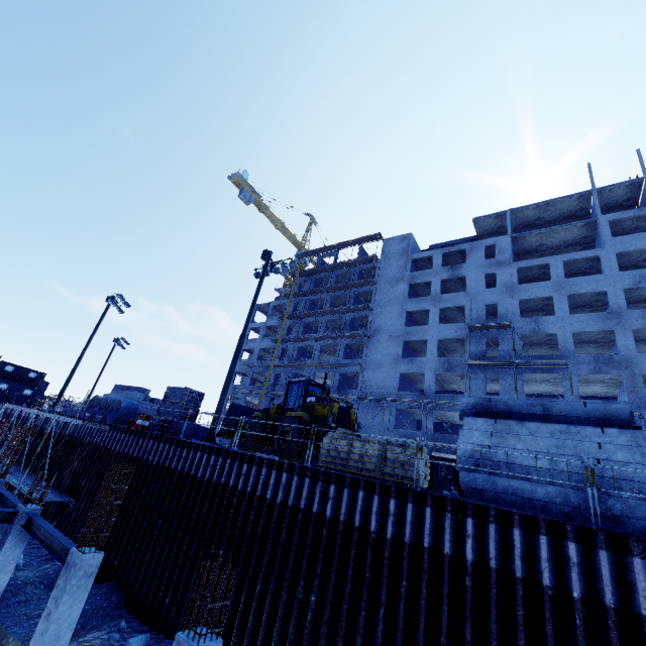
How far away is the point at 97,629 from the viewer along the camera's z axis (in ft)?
37.1

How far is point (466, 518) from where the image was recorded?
26.1 feet

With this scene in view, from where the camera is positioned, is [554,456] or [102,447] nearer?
[554,456]

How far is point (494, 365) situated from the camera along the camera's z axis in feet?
103

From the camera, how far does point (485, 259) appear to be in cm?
3744

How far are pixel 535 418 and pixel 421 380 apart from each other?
101 feet

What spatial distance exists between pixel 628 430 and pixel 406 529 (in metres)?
5.88

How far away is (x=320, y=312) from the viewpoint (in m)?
46.5

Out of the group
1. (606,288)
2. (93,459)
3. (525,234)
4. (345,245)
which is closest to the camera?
(93,459)

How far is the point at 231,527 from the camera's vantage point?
11578 mm

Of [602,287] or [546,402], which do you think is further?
[602,287]

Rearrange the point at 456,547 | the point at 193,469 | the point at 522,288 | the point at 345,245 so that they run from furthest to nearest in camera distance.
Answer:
the point at 345,245 → the point at 522,288 → the point at 193,469 → the point at 456,547

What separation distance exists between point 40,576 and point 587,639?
1972 centimetres

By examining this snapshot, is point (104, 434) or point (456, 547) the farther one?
point (104, 434)

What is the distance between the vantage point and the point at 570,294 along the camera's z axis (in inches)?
1218

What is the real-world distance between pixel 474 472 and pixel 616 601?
3269 millimetres

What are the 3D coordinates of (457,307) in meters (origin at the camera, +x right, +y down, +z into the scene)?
(15.80, -1.83, 37.88)

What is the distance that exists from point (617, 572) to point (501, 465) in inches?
108

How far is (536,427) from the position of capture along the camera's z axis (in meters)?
8.62

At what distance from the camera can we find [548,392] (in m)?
34.4

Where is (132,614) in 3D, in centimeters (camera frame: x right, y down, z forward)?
(-723, 1107, 1228)

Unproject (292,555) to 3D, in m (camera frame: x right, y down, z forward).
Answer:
(-0.94, 7.12, 9.88)

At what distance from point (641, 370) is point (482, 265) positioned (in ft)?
55.7
